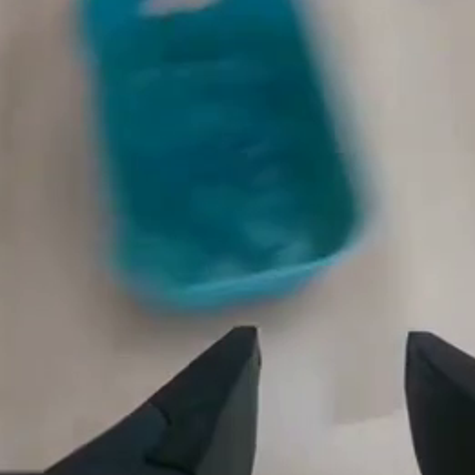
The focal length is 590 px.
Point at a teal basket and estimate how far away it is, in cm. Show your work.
Pixel: (230, 173)
Edges: (99, 128), (327, 92)
Span in pixels = √((327 - 99)² + (128 - 92)²) = 231 px
Physical span ≈ 10.5 cm
Distance = focal length × physical span / span in pixels = 590 × 10.5 / 231 = 26.8 cm
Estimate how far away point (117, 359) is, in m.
0.259
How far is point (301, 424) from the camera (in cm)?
25.8
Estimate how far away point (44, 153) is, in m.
0.291
